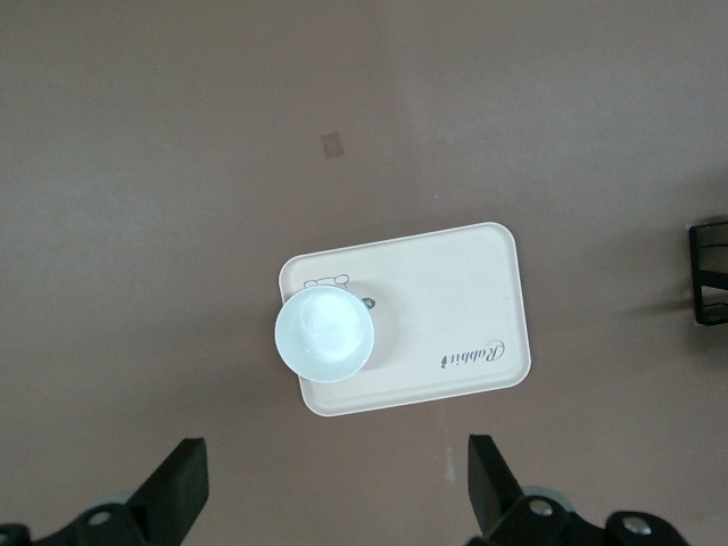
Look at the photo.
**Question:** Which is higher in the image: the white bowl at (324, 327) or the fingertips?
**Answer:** The white bowl at (324, 327)

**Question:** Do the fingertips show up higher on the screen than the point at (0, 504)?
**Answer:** Yes

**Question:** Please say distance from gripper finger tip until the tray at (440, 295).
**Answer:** Roughly 42.4 cm

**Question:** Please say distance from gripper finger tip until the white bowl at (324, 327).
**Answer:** Roughly 40.6 cm

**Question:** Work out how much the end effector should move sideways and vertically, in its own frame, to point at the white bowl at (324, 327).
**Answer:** Left 4.5 cm, down 3.6 cm

